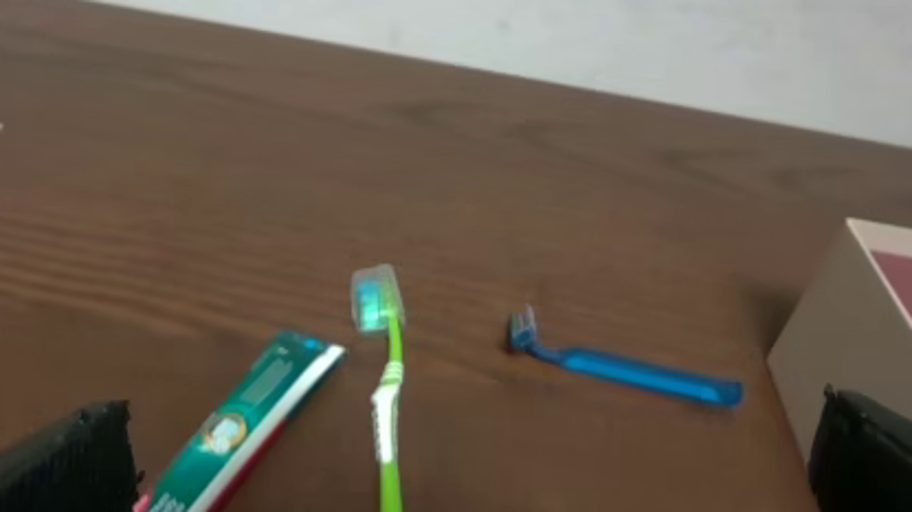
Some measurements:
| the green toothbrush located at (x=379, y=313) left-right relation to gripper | left |
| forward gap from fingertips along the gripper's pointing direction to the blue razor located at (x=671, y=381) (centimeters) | 18.6 |
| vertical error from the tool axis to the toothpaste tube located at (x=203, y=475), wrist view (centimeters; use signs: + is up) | -12.3 |
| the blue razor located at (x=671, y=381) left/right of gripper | right |
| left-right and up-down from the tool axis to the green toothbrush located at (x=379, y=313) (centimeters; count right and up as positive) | (-3.8, -12.9) |
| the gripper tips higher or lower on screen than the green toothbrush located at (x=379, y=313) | lower |
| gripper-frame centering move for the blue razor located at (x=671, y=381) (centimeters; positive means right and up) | (9.8, -15.7) |
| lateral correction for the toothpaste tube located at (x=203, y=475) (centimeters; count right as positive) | -8.7 |
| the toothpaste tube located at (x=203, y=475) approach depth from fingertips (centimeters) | 10.1 |
